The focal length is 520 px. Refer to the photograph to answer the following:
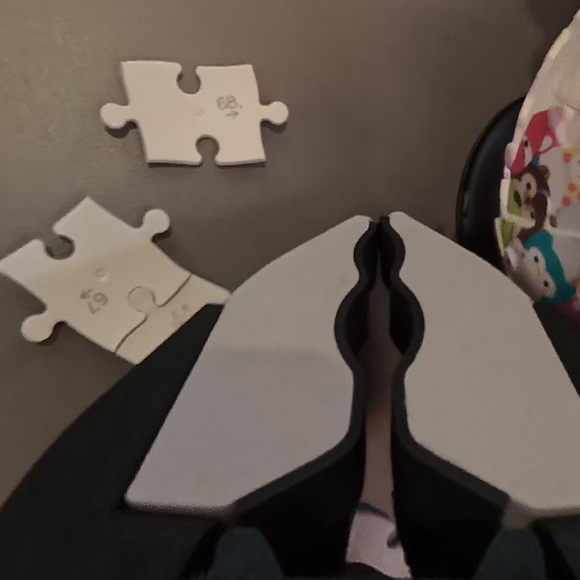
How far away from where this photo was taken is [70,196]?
0.426 feet

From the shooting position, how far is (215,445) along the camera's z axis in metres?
0.074

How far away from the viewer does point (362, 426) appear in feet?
0.244

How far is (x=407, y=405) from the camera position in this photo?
0.075 m

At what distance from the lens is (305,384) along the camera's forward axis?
0.264ft

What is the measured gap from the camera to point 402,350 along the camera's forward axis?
102 millimetres

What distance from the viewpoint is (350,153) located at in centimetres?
14.5
